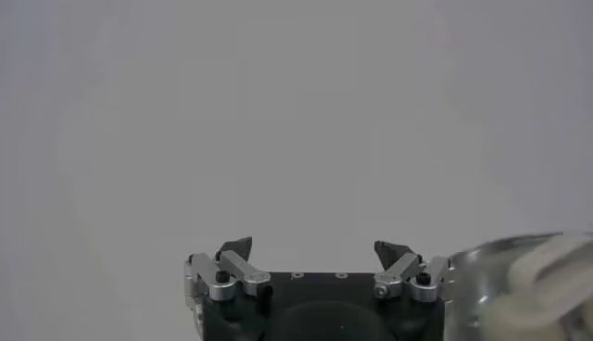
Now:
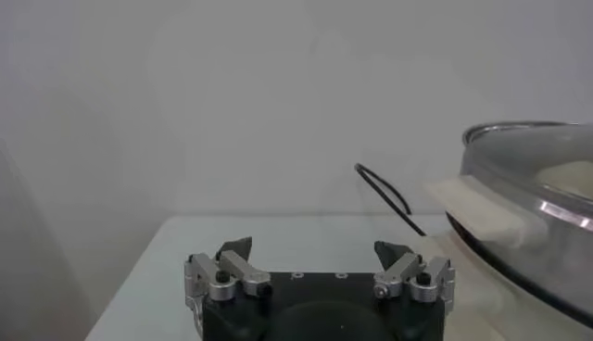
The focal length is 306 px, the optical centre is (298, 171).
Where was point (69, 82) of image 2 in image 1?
[50, 323]
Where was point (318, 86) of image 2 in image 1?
[282, 246]
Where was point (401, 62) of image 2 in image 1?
[348, 201]
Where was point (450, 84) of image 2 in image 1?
[398, 203]
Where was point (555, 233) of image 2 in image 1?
out of view
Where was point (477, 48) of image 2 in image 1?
[407, 168]
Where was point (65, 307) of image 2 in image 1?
out of view
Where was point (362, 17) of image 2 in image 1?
[301, 178]
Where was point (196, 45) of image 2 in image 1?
[164, 250]
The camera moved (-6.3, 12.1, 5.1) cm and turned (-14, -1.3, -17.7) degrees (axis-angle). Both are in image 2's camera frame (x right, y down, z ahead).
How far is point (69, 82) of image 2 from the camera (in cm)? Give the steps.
Same point in image 1: (50, 323)
Lens distortion: small
Corrected for the turn = (50, 323) rotated by (14, 1.3, 17.7) degrees = (54, 165)
Disparity in y = 165 - 82 = 83 px
Pixels from centre = 165 - 171 = -6 px
Depth = (focal length × move down - pixels from centre × move ahead) / disparity = (306 × 12.1 - (-6) × 5.1) / 83 = (3702.6 - (-30.6)) / 83 = 3733.2 / 83 = 45.0 cm
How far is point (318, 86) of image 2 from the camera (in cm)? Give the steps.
Same point in image 1: (282, 246)
Lens distortion: small
Corrected for the turn = (282, 246) rotated by (14, 1.3, 17.7) degrees = (279, 164)
Disparity in y = 164 - 86 = 78 px
Pixels from centre = 164 - 171 = -7 px
Depth = (focal length × move down - pixels from centre × move ahead) / disparity = (306 × 12.1 - (-7) × 5.1) / 78 = (3702.6 - (-35.7)) / 78 = 3738.3 / 78 = 47.9 cm
